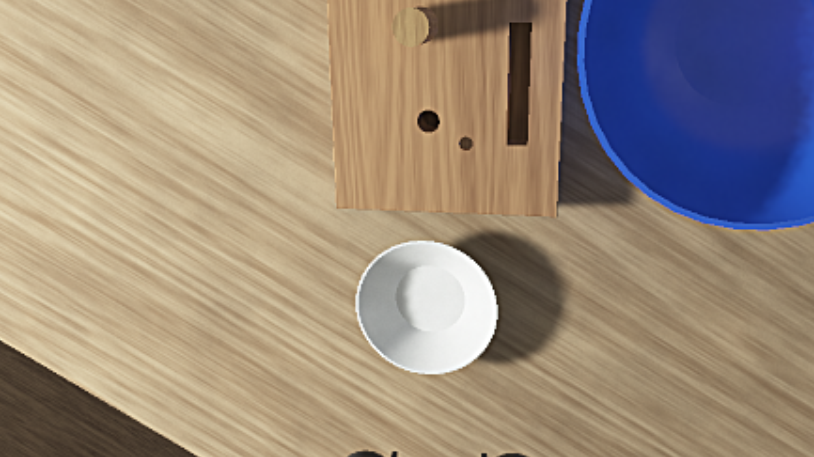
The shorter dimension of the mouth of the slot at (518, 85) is 1 cm.
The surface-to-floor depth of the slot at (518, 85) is 2 cm.
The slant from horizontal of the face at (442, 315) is 0 deg.
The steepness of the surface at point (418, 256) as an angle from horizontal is 40 deg.
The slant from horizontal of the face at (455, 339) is 40 deg.
